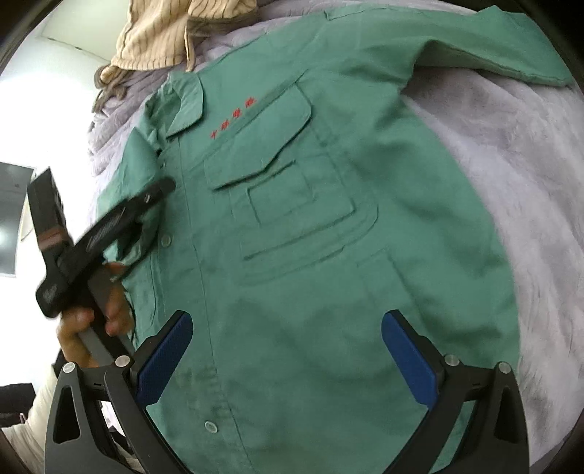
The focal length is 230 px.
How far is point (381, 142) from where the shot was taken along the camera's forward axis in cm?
11.1

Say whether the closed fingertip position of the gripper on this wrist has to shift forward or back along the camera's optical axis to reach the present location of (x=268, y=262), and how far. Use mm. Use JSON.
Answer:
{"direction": "forward", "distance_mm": 26}

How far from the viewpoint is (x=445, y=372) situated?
5.6 centimetres

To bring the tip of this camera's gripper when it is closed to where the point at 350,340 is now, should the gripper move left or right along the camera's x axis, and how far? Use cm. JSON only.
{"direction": "right", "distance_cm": 3.6}

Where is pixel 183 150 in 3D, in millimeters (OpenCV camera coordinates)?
(-120, -115, 223)

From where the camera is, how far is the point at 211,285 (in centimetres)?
17.7

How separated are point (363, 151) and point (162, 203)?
0.217 meters

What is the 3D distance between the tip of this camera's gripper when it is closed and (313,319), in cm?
1.7

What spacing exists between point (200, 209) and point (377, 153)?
15.7 cm

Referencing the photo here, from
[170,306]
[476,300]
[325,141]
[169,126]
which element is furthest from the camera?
[169,126]

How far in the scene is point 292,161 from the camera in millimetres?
155

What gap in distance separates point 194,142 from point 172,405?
0.961 feet

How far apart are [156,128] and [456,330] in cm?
40.5

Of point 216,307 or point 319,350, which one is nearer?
point 319,350

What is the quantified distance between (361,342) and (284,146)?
145 millimetres

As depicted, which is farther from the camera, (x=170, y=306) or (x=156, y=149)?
(x=156, y=149)

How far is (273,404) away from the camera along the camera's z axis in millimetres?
136

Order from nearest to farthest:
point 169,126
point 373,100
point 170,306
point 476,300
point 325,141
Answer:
1. point 476,300
2. point 373,100
3. point 325,141
4. point 170,306
5. point 169,126

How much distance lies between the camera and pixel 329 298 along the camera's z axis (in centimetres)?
13.1

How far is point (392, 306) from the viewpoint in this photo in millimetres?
111

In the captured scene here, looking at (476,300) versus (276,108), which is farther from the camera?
(276,108)

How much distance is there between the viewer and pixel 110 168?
0.351 m

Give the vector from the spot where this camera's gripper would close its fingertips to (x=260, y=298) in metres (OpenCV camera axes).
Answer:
(-0.019, -0.003, 0.024)

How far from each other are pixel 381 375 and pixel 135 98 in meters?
0.685

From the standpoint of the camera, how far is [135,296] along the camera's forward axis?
0.231m

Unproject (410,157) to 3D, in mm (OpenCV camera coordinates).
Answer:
(67, -50, 102)

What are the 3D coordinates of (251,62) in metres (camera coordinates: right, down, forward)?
(-0.040, -0.212, 0.187)
